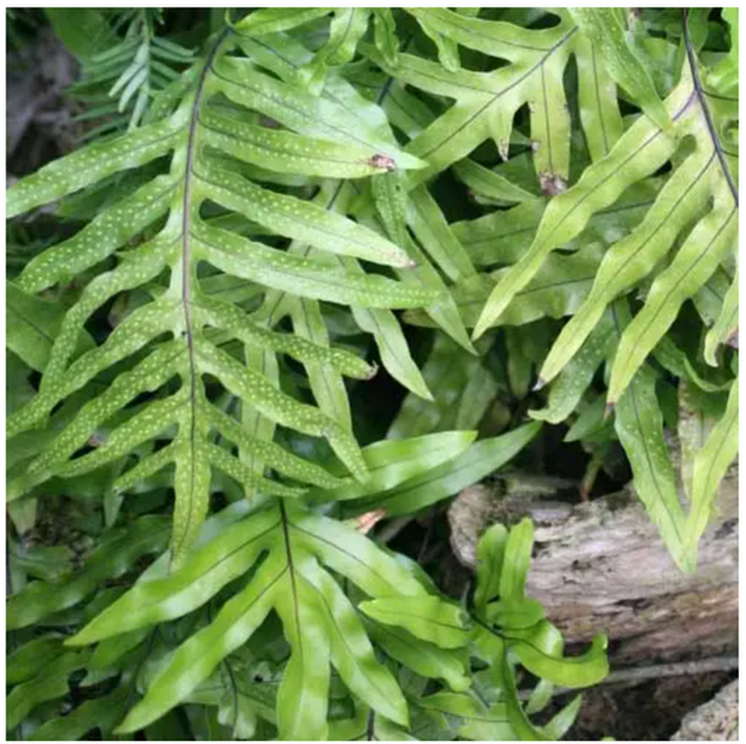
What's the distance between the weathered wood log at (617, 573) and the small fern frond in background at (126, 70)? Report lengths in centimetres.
~44.9 cm

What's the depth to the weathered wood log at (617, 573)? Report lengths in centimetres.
~103.4 cm

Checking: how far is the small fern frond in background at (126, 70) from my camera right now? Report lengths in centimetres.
~98.3 cm

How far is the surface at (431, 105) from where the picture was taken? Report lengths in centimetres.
~100.6 cm

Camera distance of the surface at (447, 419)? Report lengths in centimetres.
~103.3 cm

